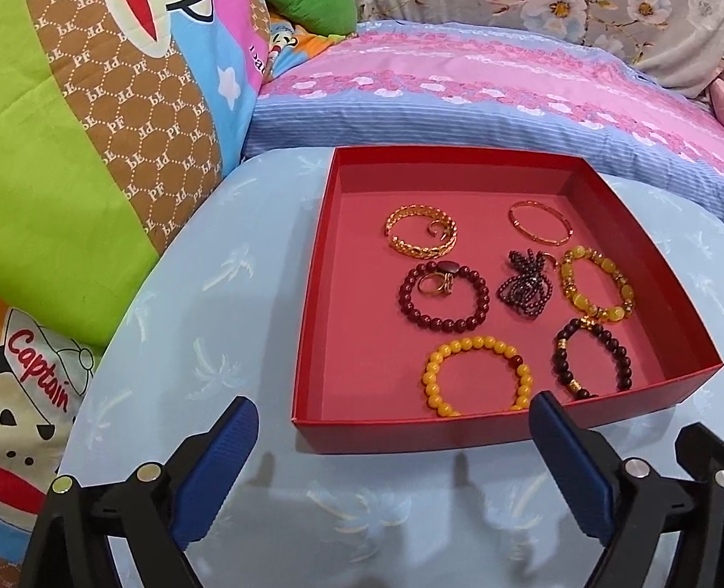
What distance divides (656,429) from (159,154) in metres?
0.448

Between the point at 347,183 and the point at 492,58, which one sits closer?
the point at 347,183

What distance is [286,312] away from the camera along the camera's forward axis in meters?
0.238

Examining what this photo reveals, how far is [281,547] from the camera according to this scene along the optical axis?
0.462 ft

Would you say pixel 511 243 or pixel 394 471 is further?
pixel 511 243

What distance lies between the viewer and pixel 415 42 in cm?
69.5

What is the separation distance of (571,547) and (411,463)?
0.101 metres

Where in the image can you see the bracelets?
(476, 375)

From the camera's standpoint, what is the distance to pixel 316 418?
0.174 m

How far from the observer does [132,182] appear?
25.5cm

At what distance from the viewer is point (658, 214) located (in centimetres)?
29.2

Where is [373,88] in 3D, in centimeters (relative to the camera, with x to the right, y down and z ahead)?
(1.1, -28.8, 44.0)

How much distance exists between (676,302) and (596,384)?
0.082m

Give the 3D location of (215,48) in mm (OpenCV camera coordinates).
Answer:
(-183, -294, 328)

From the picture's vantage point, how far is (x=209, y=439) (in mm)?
87

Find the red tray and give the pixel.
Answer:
(331, 290)

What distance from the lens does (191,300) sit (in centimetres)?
25.0

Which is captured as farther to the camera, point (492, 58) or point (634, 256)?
point (492, 58)

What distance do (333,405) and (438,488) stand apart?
0.073m
